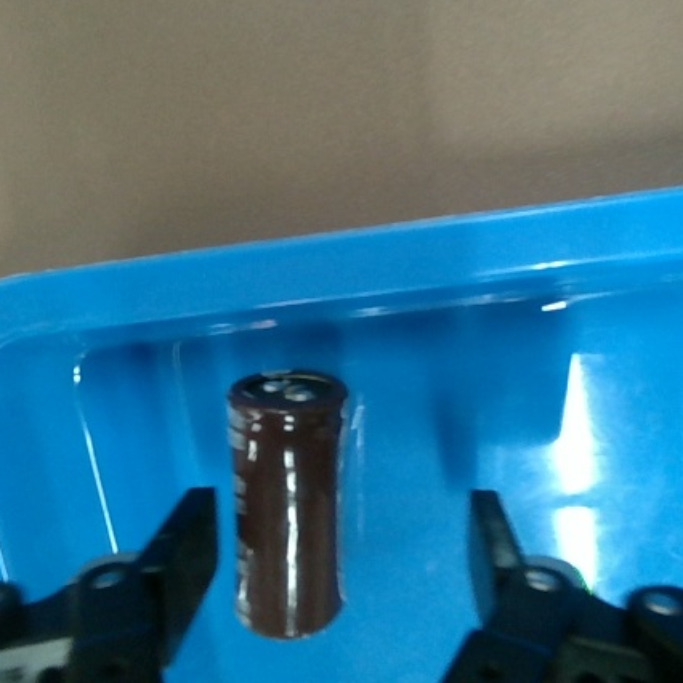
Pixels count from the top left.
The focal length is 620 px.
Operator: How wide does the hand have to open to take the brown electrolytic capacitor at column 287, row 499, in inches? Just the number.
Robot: 1.0
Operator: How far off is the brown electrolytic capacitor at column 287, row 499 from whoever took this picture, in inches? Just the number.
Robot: 5.7
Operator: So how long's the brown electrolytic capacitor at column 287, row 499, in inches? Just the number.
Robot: 2.6
